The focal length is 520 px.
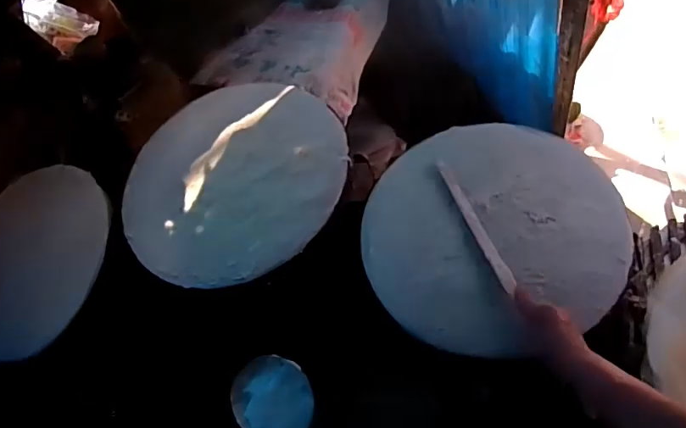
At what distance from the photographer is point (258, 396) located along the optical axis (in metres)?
0.55

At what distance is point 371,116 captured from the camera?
1.59 metres

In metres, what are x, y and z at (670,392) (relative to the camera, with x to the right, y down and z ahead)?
(0.434, 0.257, 0.576)

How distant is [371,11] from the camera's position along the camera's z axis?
46.80 inches

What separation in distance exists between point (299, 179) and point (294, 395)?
1.058ft

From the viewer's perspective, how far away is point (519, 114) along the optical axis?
4.581ft

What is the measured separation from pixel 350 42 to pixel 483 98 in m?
0.47

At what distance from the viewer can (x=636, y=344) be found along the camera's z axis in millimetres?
685

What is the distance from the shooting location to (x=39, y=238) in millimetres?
828

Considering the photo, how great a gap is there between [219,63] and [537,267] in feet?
2.87

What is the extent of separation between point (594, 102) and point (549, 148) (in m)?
1.54

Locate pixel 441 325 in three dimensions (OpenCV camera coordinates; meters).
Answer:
(0.120, 0.140, 0.629)

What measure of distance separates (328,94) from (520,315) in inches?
25.22

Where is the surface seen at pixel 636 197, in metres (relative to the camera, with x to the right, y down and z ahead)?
(0.964, -0.039, 1.521)

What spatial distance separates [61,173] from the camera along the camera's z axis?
856 millimetres

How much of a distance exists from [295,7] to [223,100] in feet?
1.43

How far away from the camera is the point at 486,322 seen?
2.014ft

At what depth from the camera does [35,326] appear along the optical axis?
0.74m
